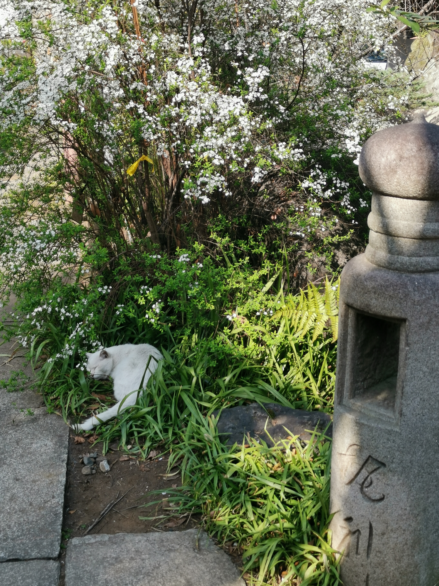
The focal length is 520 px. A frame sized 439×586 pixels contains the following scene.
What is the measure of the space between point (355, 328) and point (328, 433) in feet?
4.23

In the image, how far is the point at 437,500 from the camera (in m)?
2.40

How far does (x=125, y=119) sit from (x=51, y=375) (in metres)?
2.47

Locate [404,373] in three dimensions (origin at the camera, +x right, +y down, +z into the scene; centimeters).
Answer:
(80, 35, 226)

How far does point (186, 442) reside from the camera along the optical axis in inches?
142

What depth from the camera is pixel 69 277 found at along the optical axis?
4926 millimetres

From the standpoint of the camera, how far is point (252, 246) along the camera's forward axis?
5.54m

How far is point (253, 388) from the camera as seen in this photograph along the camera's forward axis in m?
3.98

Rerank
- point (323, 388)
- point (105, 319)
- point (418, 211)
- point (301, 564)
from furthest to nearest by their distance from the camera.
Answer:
point (105, 319) → point (323, 388) → point (301, 564) → point (418, 211)

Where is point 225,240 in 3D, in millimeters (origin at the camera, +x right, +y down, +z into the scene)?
(52, -459, 4555)

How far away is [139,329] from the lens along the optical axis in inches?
191

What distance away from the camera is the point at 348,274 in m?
2.41

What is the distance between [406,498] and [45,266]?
364cm

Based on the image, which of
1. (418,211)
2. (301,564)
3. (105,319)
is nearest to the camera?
(418,211)

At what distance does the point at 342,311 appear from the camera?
250 cm

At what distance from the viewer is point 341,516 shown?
261 centimetres

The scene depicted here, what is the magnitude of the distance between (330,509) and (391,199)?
1.63 meters

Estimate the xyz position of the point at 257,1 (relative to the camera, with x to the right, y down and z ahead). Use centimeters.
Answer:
(37, -279, 502)

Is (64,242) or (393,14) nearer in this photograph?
(393,14)

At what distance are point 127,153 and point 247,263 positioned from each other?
64.5 inches

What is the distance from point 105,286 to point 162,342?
74cm

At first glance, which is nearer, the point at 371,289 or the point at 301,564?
the point at 371,289

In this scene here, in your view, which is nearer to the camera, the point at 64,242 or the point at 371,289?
the point at 371,289
